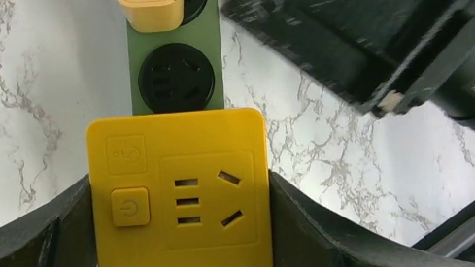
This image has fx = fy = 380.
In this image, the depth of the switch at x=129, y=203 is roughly 0.12 metres.
